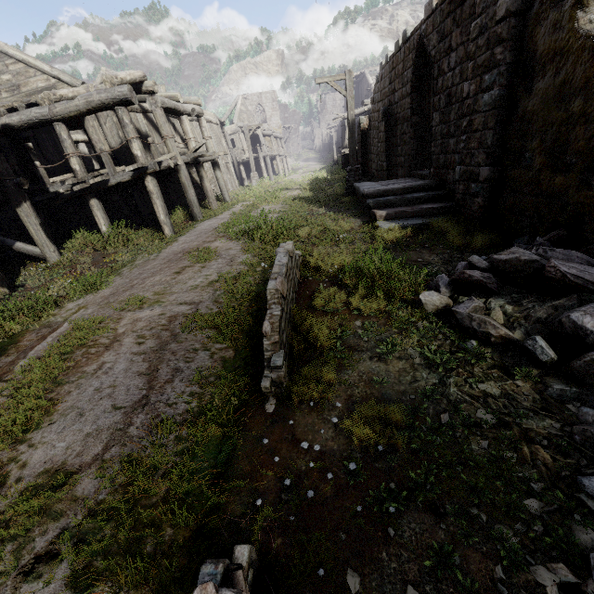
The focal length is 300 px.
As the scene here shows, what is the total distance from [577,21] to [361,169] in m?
15.6

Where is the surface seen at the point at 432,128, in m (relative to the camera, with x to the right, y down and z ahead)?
(4.42, -5.47, 9.65)

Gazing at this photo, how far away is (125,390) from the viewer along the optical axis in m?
3.74

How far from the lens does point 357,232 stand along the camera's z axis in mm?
8469

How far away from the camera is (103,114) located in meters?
11.8

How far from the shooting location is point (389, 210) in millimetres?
8617

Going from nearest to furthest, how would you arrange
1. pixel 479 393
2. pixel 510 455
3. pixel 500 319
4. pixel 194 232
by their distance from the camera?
pixel 510 455 < pixel 479 393 < pixel 500 319 < pixel 194 232

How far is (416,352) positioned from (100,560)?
12.2 feet

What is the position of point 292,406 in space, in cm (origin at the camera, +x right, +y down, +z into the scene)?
(-5, 123, 331)

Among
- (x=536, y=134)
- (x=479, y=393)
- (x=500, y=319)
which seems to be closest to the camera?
(x=479, y=393)

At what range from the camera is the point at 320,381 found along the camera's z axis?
350 centimetres

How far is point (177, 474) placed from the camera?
107 inches

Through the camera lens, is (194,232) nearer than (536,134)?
No

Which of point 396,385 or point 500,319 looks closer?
point 396,385

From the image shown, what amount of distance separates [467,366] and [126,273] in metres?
7.79

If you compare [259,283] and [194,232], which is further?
[194,232]

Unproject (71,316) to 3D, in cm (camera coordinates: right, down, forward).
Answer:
(-444, 37, 583)

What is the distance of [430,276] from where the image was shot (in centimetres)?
553

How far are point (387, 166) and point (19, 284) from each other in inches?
590

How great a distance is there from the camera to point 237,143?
31031mm

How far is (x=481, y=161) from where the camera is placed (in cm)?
670

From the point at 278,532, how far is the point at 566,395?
3106 mm

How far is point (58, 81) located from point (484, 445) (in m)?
17.1
